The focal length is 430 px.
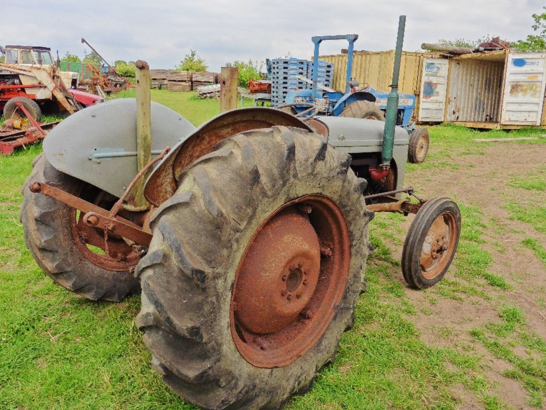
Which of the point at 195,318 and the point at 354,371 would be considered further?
the point at 354,371

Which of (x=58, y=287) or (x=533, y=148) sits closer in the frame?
(x=58, y=287)

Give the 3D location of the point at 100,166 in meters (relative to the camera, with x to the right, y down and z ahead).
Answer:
(-0.97, -0.22, 2.43)

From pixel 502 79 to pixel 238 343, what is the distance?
18.0m

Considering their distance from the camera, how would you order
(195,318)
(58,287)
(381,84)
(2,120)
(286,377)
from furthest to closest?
(381,84) → (2,120) → (58,287) → (286,377) → (195,318)

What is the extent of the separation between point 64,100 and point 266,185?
1094 centimetres

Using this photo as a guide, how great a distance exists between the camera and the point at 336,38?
984cm

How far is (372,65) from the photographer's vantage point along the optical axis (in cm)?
1534

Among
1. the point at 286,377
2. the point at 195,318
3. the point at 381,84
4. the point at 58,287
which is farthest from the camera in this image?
the point at 381,84

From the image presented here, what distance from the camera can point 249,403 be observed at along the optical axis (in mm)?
1871

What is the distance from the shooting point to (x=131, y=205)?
8.28ft

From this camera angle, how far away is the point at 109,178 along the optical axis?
2472 millimetres

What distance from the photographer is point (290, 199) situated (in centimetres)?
189

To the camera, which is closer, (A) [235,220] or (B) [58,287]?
(A) [235,220]

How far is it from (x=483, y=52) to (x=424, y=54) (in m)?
1.83

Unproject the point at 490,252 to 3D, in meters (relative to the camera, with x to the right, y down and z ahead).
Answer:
(2.19, 0.48, 4.33)

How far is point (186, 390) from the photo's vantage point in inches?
67.5

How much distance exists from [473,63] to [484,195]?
11233 mm

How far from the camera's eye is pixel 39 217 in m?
2.49

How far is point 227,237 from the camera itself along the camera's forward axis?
1612 millimetres

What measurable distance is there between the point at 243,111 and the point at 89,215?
0.85m

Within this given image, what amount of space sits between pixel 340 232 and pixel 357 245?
13 cm

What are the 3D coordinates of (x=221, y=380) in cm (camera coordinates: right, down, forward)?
(-20, 70, 172)
